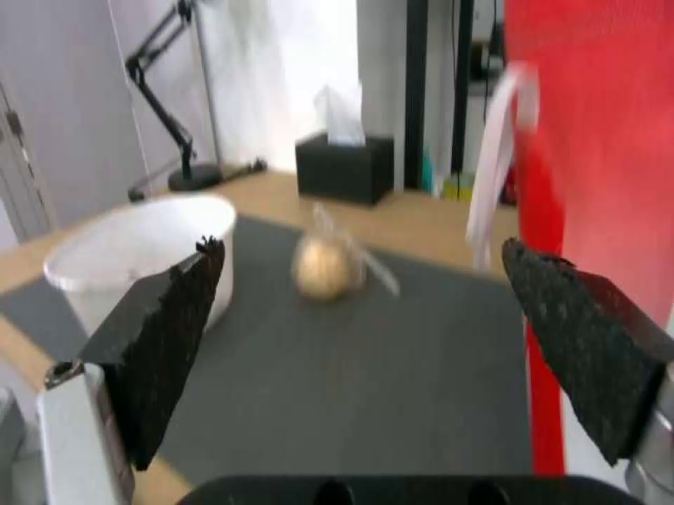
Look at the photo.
> If you measured from the camera, would the knotted bag seen at (324, 268) or pixel (352, 387) be closer? Reply in plain English.
I'd say pixel (352, 387).
> Tell me the distance from the viewpoint to the bowl seen at (140, 259). Reply in plain English.
Close to 534 mm.
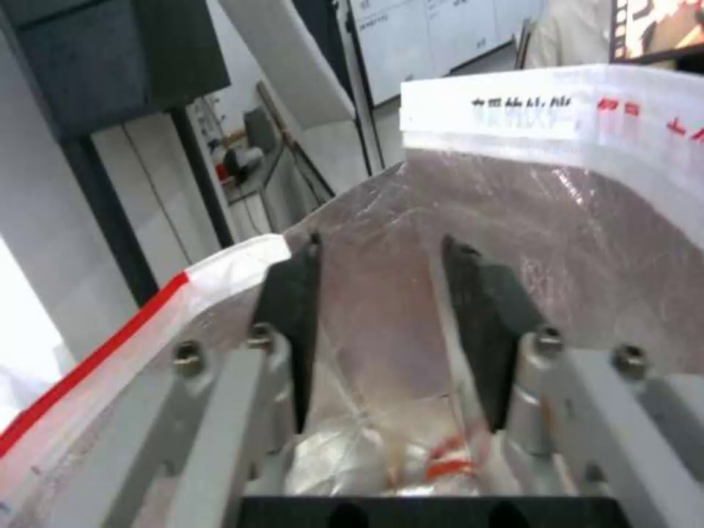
> If you measured from the camera, would pixel (634, 43) or pixel (571, 81) be closer? Reply in plain English.
I'd say pixel (571, 81).
> Tell me the distance from the viewpoint to pixel (474, 62). Reply in plain English.
Close to 2744 mm.
